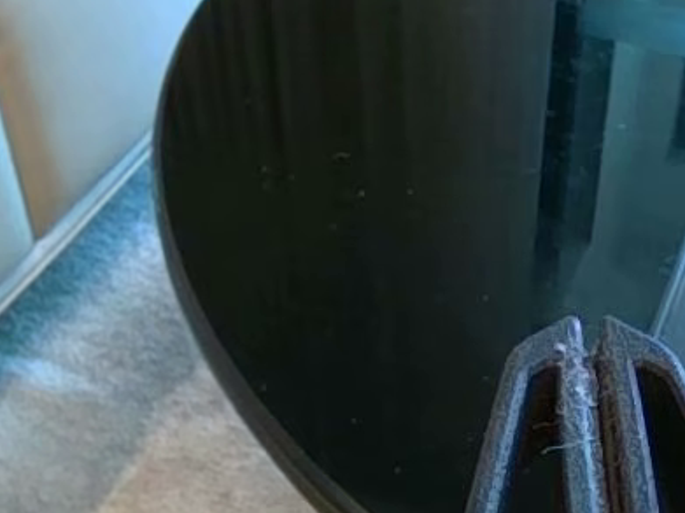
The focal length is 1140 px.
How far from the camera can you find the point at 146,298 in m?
1.215

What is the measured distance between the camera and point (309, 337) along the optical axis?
1.742ft

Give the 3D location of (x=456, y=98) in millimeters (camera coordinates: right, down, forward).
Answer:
(67, -88, 678)

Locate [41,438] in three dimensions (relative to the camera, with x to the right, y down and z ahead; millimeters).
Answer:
(-274, 171, 1079)

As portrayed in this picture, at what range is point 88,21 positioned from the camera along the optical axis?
105.4cm

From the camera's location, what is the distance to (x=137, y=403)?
1.103 metres

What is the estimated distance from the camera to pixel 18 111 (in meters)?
1.009

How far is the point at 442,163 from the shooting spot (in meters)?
0.631

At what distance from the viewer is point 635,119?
2.165ft

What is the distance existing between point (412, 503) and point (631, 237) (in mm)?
207

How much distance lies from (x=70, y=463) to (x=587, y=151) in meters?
0.615

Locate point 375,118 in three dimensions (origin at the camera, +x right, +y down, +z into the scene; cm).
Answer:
(2.0, -7.5, 66.4)

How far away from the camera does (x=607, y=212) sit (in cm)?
59.5

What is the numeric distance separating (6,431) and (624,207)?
693 mm

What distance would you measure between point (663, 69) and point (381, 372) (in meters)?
0.308

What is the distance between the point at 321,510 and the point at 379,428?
0.045m

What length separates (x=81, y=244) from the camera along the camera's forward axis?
1.280m

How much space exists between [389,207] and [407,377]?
122mm
